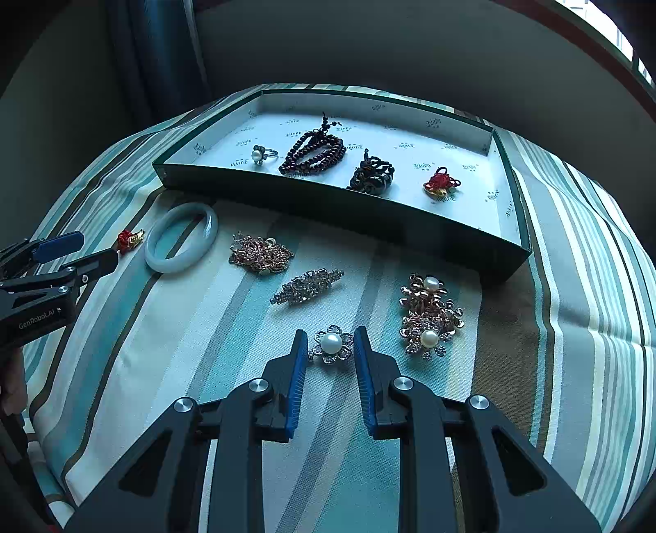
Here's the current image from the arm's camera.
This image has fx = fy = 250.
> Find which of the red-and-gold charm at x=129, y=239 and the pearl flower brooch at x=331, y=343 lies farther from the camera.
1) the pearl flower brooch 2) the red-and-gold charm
2
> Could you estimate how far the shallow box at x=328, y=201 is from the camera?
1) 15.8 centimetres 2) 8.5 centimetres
1
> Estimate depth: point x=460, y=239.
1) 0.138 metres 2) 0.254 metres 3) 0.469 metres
1
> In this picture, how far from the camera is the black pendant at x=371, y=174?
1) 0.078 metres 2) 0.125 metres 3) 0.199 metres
3
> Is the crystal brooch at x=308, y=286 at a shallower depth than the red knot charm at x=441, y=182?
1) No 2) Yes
2
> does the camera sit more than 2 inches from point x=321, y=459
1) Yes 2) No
1
